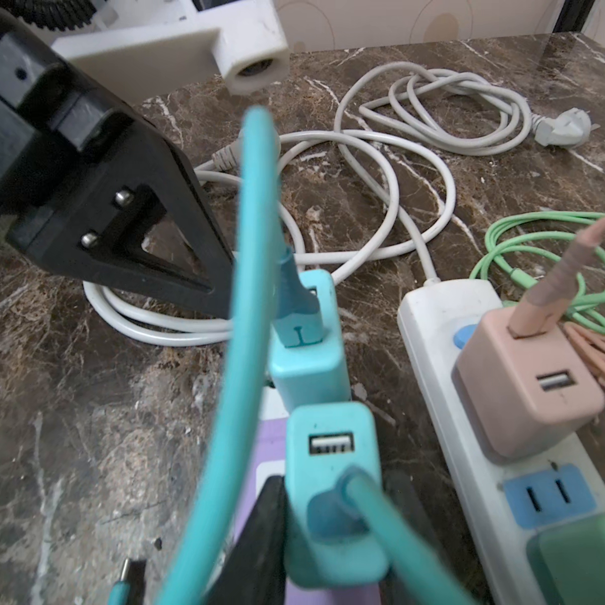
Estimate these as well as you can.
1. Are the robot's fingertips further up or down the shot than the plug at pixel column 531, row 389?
The robot's fingertips are further down in the shot.
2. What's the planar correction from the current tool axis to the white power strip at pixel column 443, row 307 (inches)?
You'd go 2.3 inches to the right and 0.1 inches up.
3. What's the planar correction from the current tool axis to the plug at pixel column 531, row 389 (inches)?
You'd go 2.4 inches to the right and 0.7 inches up.
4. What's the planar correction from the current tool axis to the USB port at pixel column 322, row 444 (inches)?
You'd go 0.1 inches to the left and 0.5 inches up.
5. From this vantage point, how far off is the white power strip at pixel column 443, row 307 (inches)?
About 7.0 inches.
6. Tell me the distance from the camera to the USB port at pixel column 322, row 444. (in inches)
That's 3.6 inches.
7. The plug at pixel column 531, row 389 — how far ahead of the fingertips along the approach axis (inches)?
Around 0.8 inches to go.
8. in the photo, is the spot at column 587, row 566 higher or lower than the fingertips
The spot at column 587, row 566 is lower in the photo.
